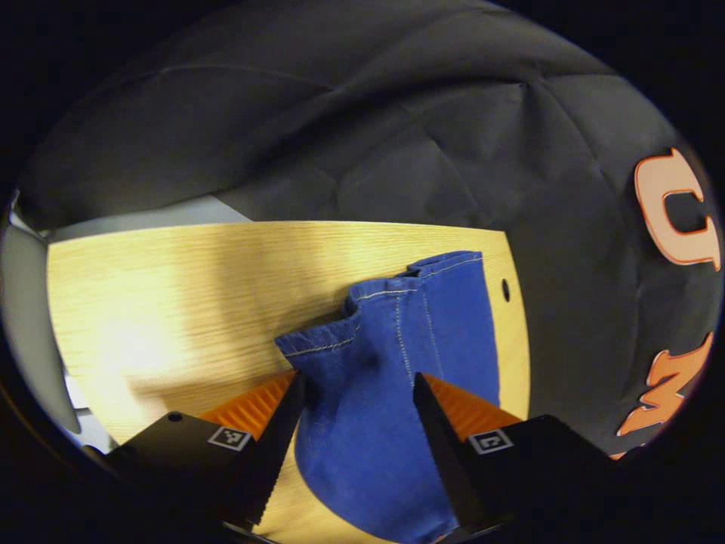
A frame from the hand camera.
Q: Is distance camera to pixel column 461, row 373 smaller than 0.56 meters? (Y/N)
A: Y
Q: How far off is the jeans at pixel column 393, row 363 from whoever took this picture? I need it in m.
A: 0.214
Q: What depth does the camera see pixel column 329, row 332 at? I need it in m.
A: 0.164
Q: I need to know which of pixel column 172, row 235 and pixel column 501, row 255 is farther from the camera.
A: pixel column 501, row 255
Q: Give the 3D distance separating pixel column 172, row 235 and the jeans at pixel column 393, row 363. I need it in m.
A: 0.221
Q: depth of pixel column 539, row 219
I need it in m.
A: 0.557
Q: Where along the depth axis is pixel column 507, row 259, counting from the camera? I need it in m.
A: 0.607
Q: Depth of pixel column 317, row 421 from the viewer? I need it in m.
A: 0.145
